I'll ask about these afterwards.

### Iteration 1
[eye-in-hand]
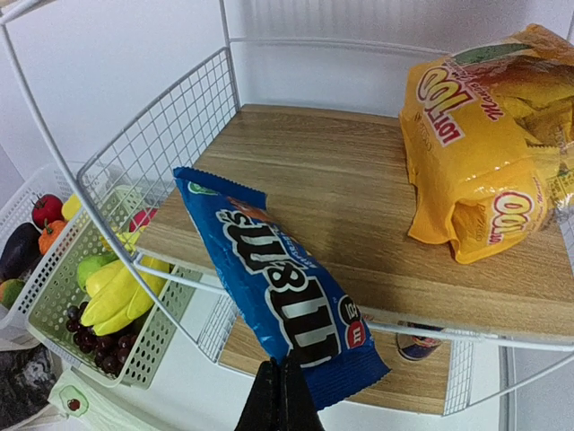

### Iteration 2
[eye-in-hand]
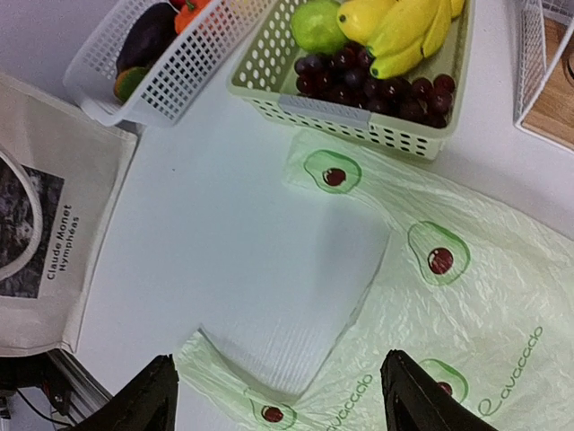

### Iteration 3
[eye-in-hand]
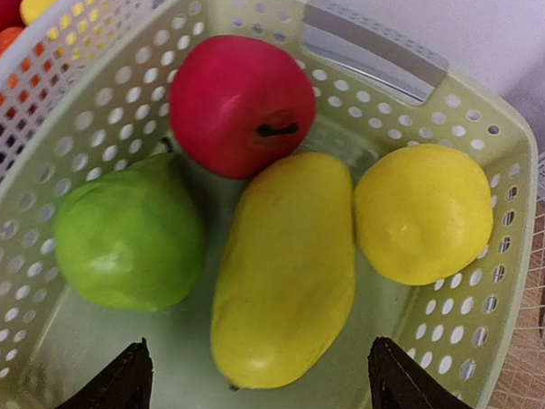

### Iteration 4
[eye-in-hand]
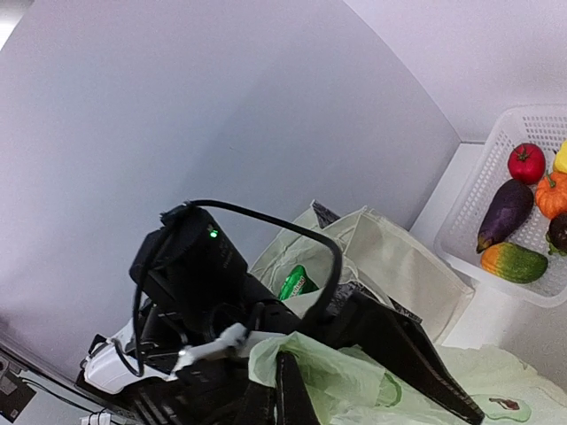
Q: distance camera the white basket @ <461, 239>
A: That's 18.8 in.
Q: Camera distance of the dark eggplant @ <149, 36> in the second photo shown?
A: That's 15.5 in.
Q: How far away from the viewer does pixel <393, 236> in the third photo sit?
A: About 5.3 in from the camera.
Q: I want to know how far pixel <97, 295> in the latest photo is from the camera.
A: Maybe 20.3 in.
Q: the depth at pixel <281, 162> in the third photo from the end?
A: Depth: 12.8 in.
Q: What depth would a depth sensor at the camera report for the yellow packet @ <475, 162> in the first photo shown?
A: The yellow packet @ <475, 162> in the first photo shown sits about 4.7 in away.
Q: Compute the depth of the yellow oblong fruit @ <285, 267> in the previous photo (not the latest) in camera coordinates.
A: 4.6 in.
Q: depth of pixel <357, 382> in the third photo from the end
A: 9.5 in, roughly.
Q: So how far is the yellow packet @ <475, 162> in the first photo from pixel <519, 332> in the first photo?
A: Looks like 3.7 in.
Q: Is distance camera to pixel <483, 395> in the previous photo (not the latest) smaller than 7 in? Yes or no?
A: Yes
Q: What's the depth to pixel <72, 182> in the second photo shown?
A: About 13.4 in from the camera.
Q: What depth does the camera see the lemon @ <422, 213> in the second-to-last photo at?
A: It's 5.1 in away.
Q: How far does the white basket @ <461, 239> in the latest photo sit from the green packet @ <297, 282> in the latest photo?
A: Estimated: 12.0 in.
